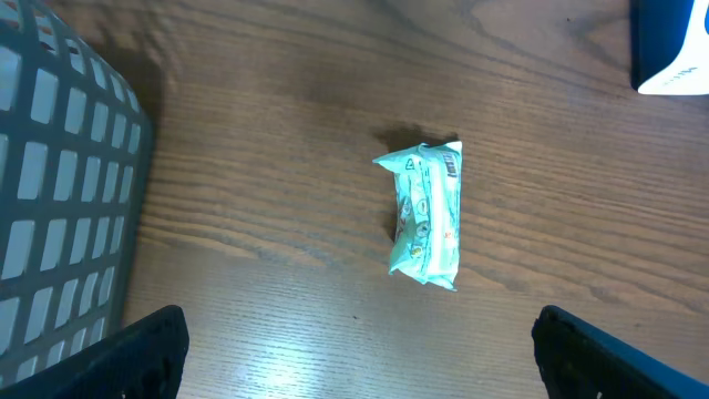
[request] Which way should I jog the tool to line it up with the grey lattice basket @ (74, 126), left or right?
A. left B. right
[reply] A
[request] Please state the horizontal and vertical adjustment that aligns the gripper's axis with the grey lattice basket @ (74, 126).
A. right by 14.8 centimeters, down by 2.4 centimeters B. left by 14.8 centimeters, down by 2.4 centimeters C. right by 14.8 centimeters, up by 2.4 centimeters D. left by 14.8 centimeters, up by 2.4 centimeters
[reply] D
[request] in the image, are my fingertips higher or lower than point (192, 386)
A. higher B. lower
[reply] A
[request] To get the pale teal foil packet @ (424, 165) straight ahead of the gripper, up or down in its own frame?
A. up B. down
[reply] B
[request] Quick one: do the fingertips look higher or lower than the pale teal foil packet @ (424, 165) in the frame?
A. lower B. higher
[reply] A
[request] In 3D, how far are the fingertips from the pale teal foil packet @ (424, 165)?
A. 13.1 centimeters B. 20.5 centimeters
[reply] B
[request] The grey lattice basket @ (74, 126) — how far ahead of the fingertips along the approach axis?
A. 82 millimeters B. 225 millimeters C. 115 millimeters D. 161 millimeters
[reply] C
